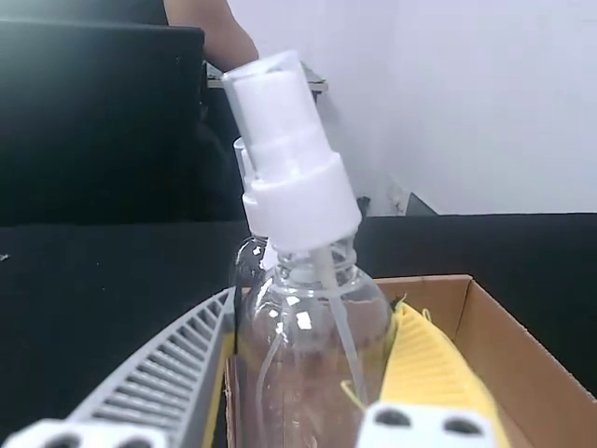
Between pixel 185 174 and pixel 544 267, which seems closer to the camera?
pixel 544 267

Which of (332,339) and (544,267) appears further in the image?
(544,267)

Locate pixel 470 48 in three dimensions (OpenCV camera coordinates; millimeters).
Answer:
(536, -501, 1247)

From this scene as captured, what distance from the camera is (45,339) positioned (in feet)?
0.947

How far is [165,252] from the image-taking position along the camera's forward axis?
1.325 feet

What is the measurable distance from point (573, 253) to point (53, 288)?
510 mm

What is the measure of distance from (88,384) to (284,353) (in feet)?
0.666

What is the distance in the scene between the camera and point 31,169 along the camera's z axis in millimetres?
562

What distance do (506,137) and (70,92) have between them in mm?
987

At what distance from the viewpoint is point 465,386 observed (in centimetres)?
8.6

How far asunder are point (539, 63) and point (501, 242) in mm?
708

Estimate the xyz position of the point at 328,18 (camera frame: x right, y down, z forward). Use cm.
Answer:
(17.4, -84.5, 179.2)

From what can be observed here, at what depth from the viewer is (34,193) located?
58.3 cm

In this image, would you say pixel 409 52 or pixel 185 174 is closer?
pixel 185 174

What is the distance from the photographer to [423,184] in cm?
152.3

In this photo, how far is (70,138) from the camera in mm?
552

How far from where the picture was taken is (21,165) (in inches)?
21.88
